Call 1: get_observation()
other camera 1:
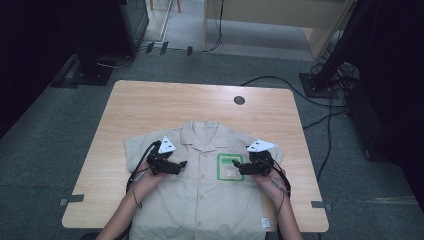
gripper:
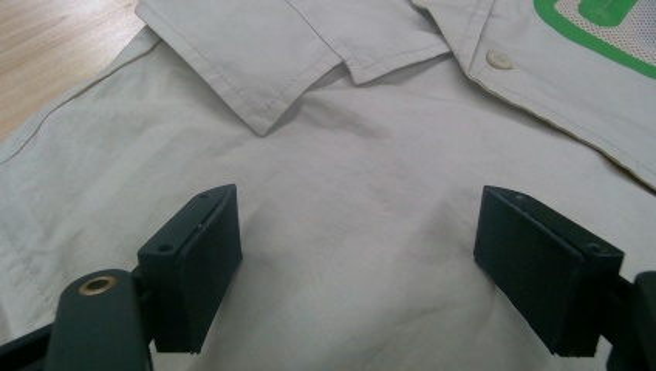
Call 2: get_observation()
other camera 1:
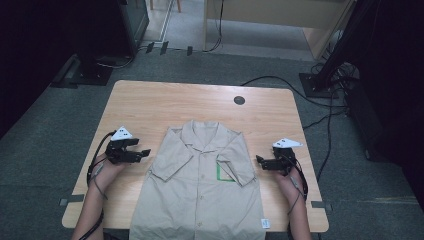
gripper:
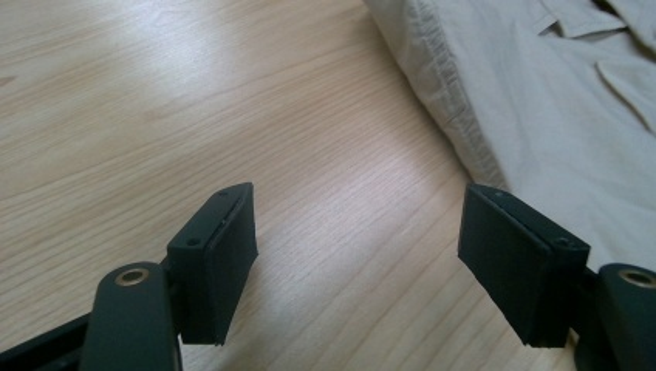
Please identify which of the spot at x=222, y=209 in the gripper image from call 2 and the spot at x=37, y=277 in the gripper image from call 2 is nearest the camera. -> spot at x=222, y=209 in the gripper image from call 2
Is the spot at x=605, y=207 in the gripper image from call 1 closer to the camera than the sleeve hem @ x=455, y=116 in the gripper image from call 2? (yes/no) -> Yes
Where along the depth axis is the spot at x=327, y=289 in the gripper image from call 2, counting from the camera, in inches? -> 4.3
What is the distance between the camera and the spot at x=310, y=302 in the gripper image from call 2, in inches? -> 4.2
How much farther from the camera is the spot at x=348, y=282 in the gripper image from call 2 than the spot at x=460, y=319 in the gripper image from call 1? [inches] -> 0.9
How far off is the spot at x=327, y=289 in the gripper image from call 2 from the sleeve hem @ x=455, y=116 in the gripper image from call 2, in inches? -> 3.1
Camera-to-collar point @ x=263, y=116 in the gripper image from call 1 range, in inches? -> 4.7
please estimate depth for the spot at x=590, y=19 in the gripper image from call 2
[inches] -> 7.2
